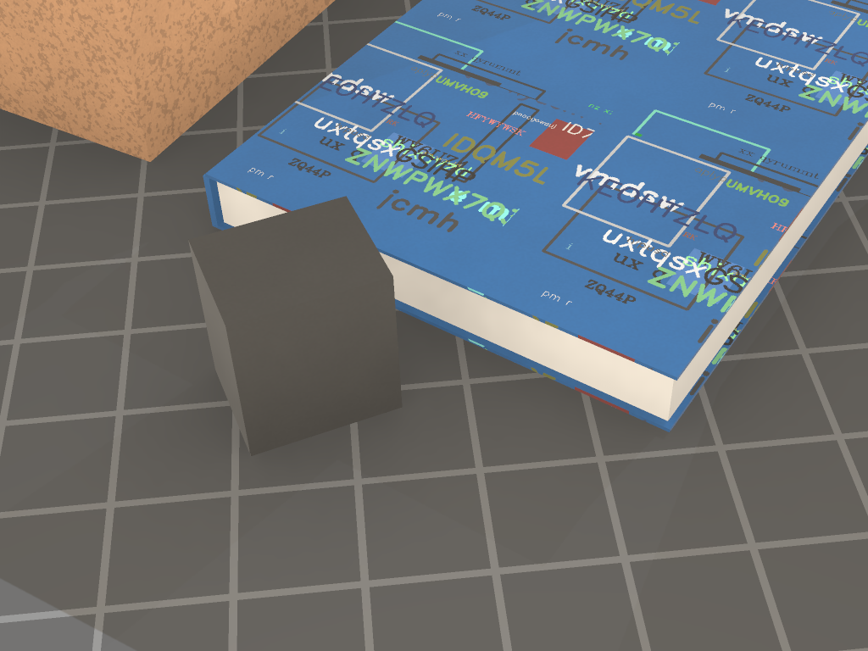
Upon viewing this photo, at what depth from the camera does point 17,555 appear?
27.9cm

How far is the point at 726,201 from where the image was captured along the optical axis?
1.071ft

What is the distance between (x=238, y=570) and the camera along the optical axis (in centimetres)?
27.4

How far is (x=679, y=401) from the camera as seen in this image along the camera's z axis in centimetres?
30.1

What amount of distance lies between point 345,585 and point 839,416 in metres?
0.12

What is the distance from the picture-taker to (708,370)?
12.18 inches

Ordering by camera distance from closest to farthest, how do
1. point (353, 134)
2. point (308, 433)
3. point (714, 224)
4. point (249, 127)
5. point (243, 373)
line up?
point (243, 373) < point (308, 433) < point (714, 224) < point (353, 134) < point (249, 127)

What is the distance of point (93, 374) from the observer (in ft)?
1.04

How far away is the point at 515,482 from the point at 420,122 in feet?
0.36

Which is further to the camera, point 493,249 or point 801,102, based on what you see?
point 801,102

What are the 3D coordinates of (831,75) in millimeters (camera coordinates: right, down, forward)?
(108, -68, 363)

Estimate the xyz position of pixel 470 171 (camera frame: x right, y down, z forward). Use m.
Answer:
(0.009, -0.039, 0.338)

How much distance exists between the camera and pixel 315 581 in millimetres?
272

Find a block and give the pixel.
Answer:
(299, 323)

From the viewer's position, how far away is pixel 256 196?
1.094 ft

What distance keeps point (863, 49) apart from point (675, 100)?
59 mm

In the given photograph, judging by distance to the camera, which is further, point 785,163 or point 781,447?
point 785,163

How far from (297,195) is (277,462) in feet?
0.24
